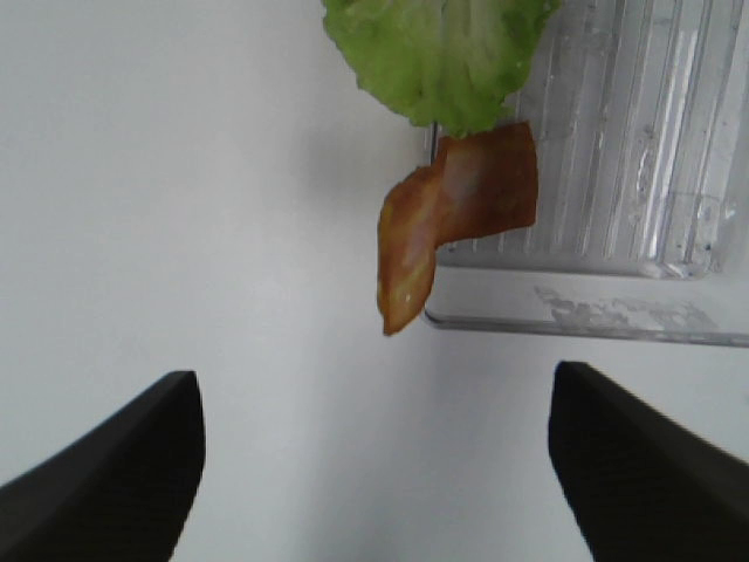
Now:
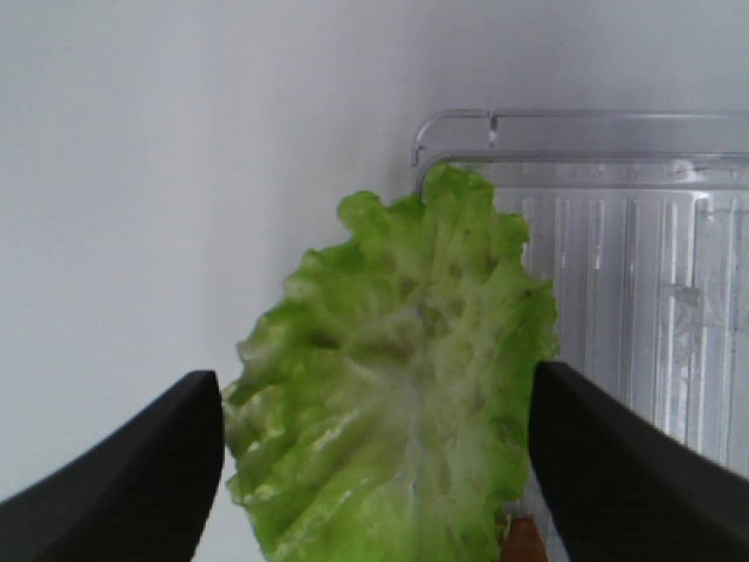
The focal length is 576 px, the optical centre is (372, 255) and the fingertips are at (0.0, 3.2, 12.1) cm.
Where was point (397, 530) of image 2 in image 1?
[427, 41]
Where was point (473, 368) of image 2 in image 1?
out of view
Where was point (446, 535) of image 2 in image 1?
[464, 70]
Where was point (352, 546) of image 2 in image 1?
[393, 45]
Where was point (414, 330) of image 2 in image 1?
out of view
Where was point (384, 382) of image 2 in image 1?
out of view
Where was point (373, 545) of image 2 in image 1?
[409, 49]
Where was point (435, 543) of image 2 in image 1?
[456, 72]
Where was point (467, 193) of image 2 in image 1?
out of view
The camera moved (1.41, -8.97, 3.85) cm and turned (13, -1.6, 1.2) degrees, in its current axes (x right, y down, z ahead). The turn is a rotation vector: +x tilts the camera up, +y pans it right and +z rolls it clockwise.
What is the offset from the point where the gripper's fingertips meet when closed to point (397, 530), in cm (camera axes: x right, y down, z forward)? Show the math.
Match in image 1: (427, 41)
Lens distortion: small
With the camera's turn undone = (427, 41) rotated by (-13, 1.6, -1.2) degrees = (437, 179)
Parallax in y = 179 - 530 = -351 px
Pixels from centre = 179 - 255 = -76 px
Depth = (focal length × move down - pixels from centre × move ahead) / parallax = (576 × (-8.97) - (-76) × 3.85) / (-351) = (-5166.72 - (-292.6)) / (-351) = -4874.12 / (-351) = 13.9 cm
Right of the camera = (x - centre x) × depth / focal length = (397 - 372) × 13.9 / 576 = 0.6 cm
Down from the camera = (y - centre y) × depth / focal length = (530 - 255) × 13.9 / 576 = 6.6 cm
From the fingertips = (right, down, depth) - fingertips = (0.6, 6.6, 13.9) - (0.0, 3.2, 12.1) = (0.6, 3.4, 1.8) cm
Would closing now pinch that exact spot? no
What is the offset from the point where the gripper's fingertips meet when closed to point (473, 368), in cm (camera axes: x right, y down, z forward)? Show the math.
Match in image 1: out of view, so can't triangulate
Depth by eye ≈ 16.1 cm
Right of the camera = (x - centre x) × depth / focal length = (473 - 372) × 16.1 / 576 = 2.8 cm
Down from the camera = (y - centre y) × depth / focal length = (368 - 255) × 16.1 / 576 = 3.2 cm
From the fingertips = (right, down, depth) - fingertips = (2.8, 3.2, 16.1) - (0.0, 3.2, 12.1) = (2.8, 0.0, 4.0) cm
Would closing now pinch that exact spot? no
